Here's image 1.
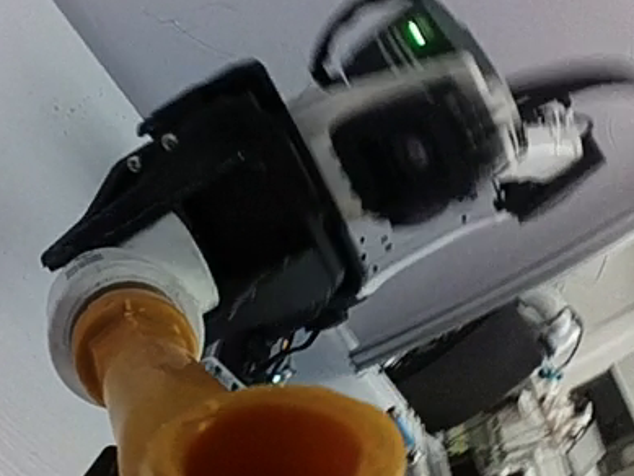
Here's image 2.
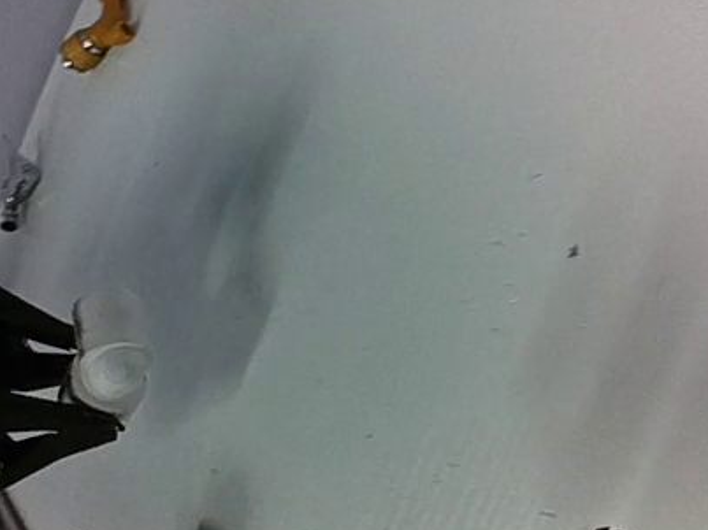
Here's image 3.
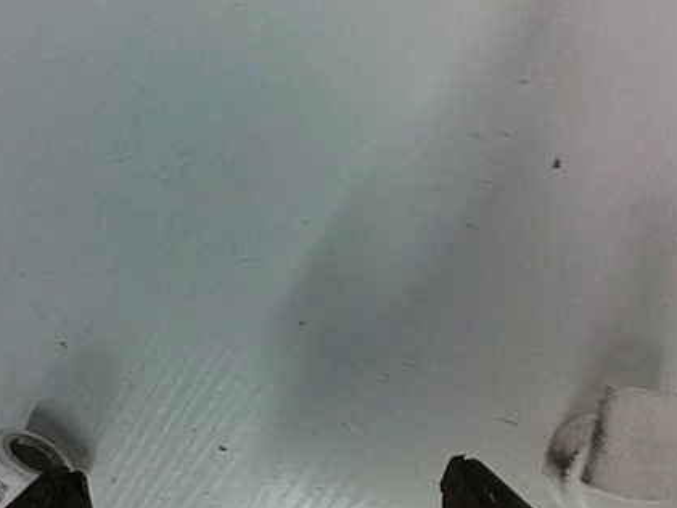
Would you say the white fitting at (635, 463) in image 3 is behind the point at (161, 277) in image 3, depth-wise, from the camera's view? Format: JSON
{"result": false}
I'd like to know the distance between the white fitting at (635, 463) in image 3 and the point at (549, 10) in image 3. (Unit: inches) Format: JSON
{"result_in": 7.0}
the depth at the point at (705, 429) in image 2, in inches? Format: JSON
{"result_in": 6.8}
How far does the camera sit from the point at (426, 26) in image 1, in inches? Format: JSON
{"result_in": 8.8}
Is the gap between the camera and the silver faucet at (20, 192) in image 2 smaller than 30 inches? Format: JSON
{"result": true}
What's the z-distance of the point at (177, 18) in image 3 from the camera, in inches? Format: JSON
{"result_in": 9.2}
